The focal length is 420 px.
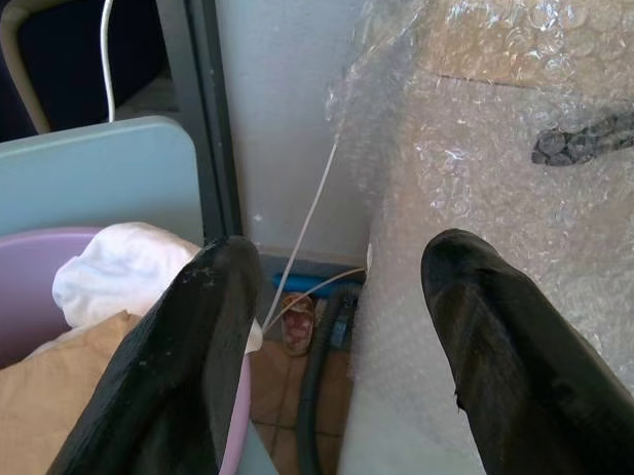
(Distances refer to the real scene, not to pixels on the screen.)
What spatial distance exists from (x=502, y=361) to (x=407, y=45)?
6.43 inches

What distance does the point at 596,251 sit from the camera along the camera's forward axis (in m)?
0.200

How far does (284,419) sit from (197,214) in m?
0.571

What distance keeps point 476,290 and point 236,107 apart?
2.735 feet

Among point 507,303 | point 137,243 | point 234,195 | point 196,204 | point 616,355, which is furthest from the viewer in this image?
point 234,195

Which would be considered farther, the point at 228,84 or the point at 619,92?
the point at 228,84

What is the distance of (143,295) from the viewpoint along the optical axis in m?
0.354

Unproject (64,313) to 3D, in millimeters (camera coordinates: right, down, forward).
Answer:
(-235, 71, 383)

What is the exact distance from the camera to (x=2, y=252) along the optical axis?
0.355 metres

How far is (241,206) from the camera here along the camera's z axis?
38.86 inches

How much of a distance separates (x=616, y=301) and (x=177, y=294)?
224mm

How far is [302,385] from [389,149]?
759 millimetres

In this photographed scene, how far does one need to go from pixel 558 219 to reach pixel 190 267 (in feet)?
0.605

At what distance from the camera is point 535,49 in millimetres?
168

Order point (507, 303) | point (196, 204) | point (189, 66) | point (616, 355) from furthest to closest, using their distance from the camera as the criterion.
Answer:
point (189, 66) → point (196, 204) → point (616, 355) → point (507, 303)

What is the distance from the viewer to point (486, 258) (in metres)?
0.083

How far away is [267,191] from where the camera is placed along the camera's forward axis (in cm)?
95.0

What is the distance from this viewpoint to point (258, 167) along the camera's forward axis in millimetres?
917

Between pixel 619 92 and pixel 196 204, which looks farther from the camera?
pixel 196 204

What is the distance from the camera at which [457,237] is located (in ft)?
0.315

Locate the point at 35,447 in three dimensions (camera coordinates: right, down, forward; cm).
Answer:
(-18.1, 13.5, 26.6)

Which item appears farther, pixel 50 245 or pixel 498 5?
pixel 50 245

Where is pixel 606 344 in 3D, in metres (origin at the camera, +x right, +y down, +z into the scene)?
(0.155, 0.057, 0.222)
